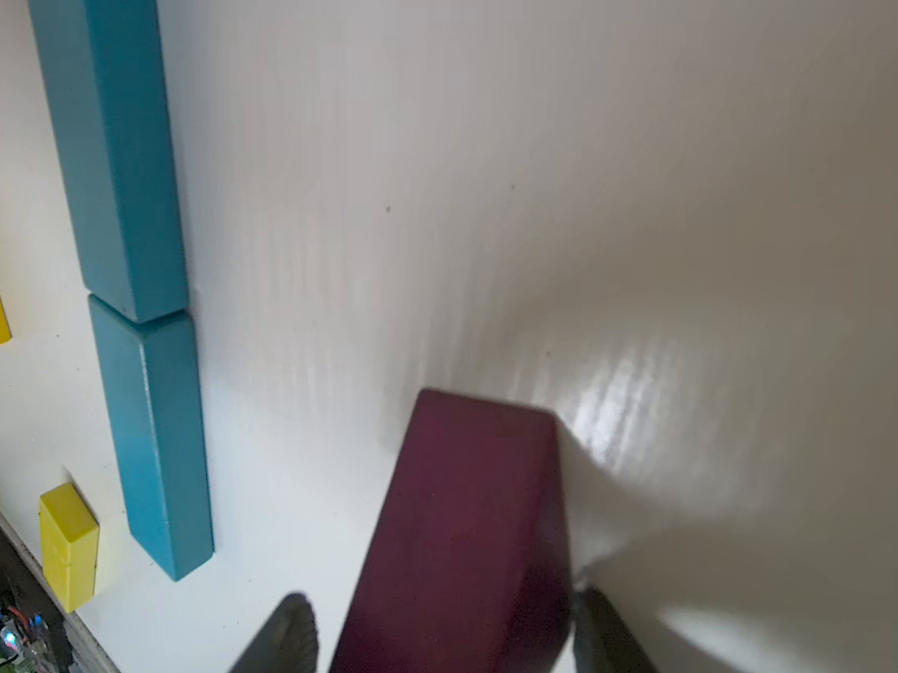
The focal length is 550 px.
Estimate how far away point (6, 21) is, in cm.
15.2
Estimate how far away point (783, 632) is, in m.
0.077
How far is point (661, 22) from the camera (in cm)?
6.0
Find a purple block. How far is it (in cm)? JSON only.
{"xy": [460, 609], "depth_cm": 8.3}
